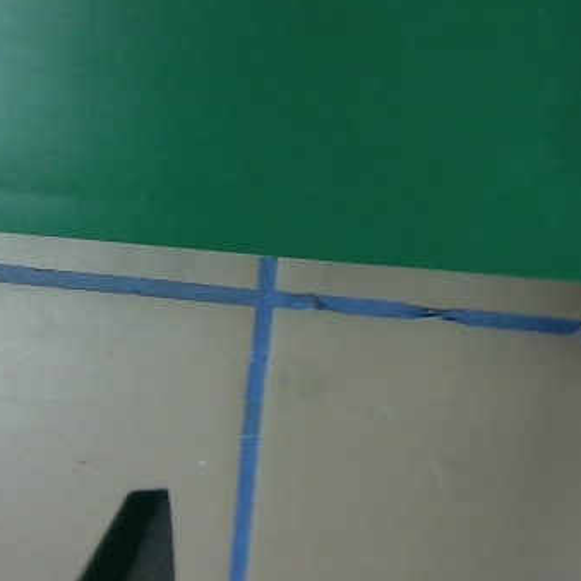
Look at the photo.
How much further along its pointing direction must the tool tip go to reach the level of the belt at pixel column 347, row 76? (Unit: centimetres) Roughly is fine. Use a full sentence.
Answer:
The forward distance from the fingertips along the gripper's axis to the belt at pixel column 347, row 76 is 18 cm.
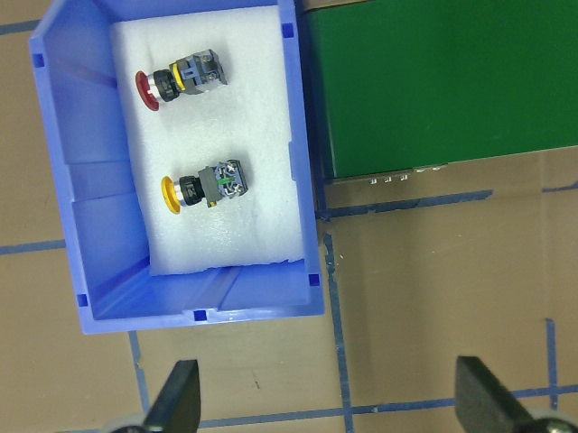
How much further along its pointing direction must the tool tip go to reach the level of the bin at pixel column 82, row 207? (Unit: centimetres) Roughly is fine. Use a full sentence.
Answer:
The forward distance from the fingertips along the gripper's axis to the bin at pixel column 82, row 207 is 19 cm.
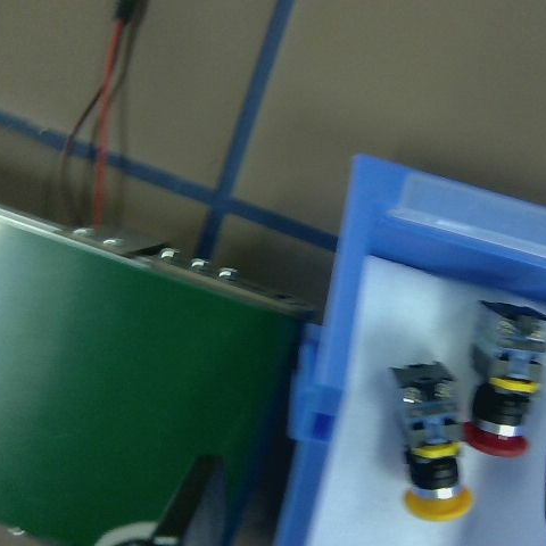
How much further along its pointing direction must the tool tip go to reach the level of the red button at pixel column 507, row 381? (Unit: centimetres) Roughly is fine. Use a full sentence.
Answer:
The forward distance from the fingertips along the gripper's axis to the red button at pixel column 507, row 381 is 12 cm.
